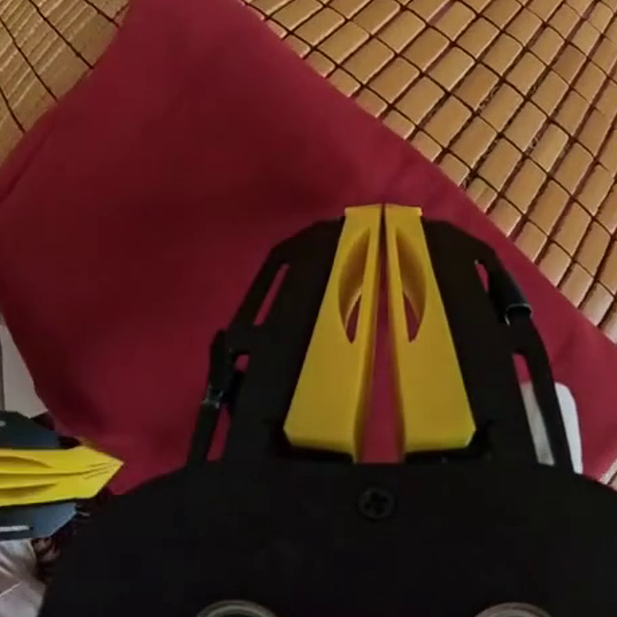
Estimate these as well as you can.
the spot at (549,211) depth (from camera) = 8.5 inches
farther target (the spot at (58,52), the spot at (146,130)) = the spot at (58,52)
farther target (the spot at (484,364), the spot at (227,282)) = the spot at (227,282)
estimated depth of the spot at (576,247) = 8.5 inches
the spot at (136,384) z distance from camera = 9.1 inches
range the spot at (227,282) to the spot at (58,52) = 10.8 inches
